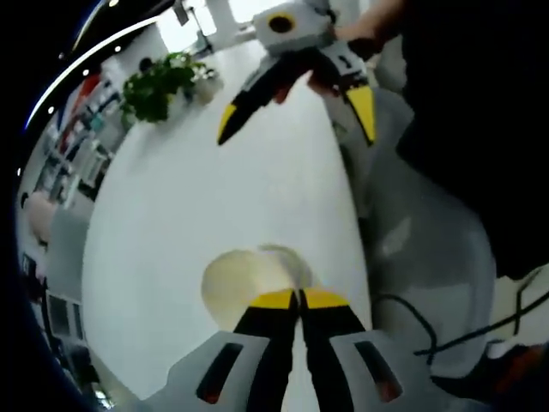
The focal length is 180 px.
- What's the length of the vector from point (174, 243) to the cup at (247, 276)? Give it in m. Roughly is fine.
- about 0.33m
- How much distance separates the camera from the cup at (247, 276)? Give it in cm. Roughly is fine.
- about 11cm
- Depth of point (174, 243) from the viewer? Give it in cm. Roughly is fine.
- about 34cm
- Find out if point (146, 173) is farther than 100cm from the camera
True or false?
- false
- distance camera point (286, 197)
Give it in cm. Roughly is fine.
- about 34cm
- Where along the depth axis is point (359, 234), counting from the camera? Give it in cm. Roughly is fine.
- about 29cm
